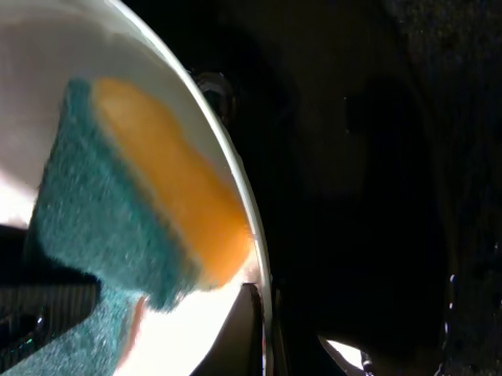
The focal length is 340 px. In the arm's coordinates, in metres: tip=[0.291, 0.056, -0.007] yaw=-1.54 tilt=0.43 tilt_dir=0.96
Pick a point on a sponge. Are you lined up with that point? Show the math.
Sponge: at (134, 230)
Where the gripper would land: (260, 303)
Offset right in the image ≈ -0.023 m
Offset up in the image ≈ 0.027 m
Image right, in the arm's axes = (cos(yaw), sin(yaw)) = (cos(-1.54), sin(-1.54)) = (0.031, -1.000)
Image up, in the arm's axes = (-sin(yaw), cos(yaw)) = (1.000, 0.031)
Move = offset right × image right + offset up × image up = -0.023 × (0.031, -1.000) + 0.027 × (1.000, 0.031) = (0.026, 0.024) m
Target = tip + move = (0.291, 0.056) + (0.026, 0.024) = (0.317, 0.080) m
Length of the move = √(0.026² + 0.024²) = 0.035 m
Lined up (within 0.02 m)? 0.035 ≥ 0.02, so no
